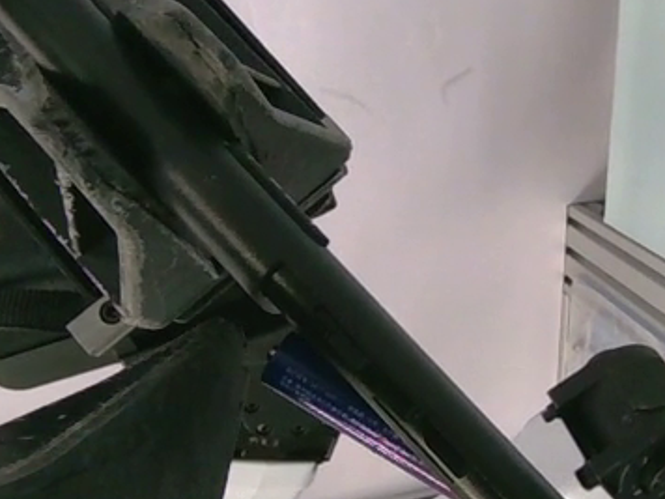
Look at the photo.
**Checking: how far is the spot at pixel [116, 32] from my camera right now?**
approximately 12.9 cm

**between the spot at pixel [501, 292] and the spot at pixel [340, 423] which is further from camera**
the spot at pixel [501, 292]

**Next, the distance between the spot at pixel [622, 275] and the spot at pixel [501, 292].**
approximately 13.8 cm

**Which sits further from the lens, the spot at pixel [520, 484] or the spot at pixel [622, 275]?**
the spot at pixel [622, 275]

**I need the actual distance from the spot at pixel [198, 42] to the spot at pixel [520, 484], not the on-screen one.**
approximately 8.0 cm

**Identify whichever of the spot at pixel [198, 42] and the spot at pixel [593, 402] lies farther from the camera.**
the spot at pixel [593, 402]

